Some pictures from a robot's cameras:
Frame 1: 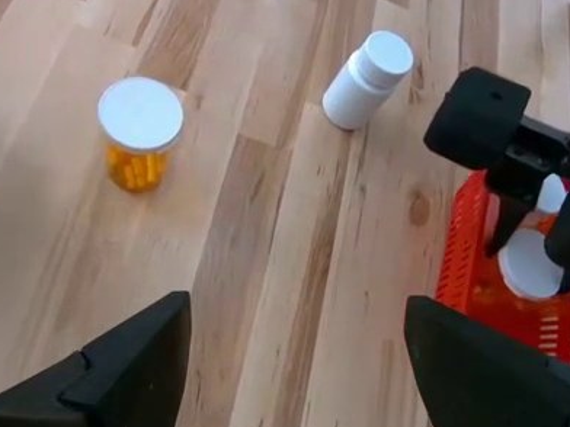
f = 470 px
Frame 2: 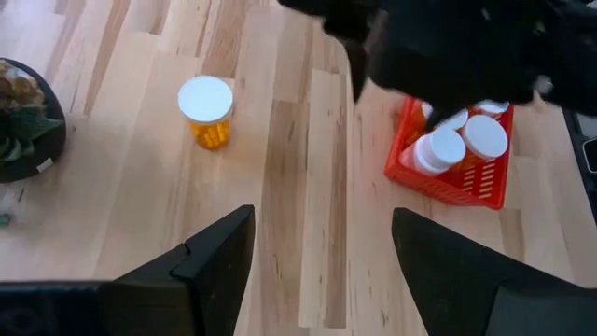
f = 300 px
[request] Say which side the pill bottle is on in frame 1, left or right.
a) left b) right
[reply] a)
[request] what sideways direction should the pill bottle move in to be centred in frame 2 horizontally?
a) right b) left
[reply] b)
